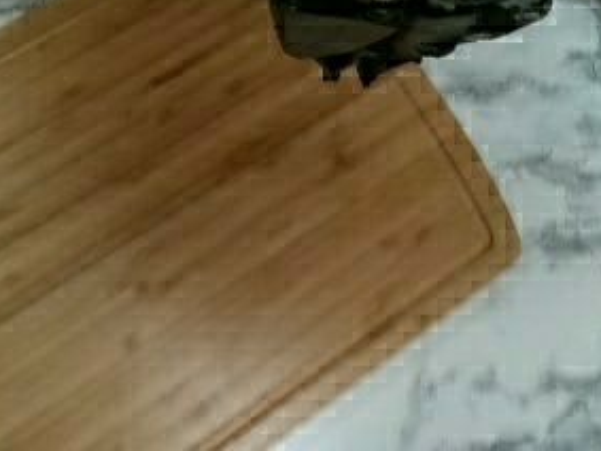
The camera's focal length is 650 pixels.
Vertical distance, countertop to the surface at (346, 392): 0.0 cm
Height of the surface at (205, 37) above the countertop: 1.7 cm
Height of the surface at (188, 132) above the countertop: 1.6 cm
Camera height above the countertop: 39.3 cm
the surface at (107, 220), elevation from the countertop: 1.6 cm
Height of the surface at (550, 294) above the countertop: 0.0 cm
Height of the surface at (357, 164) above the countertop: 1.6 cm
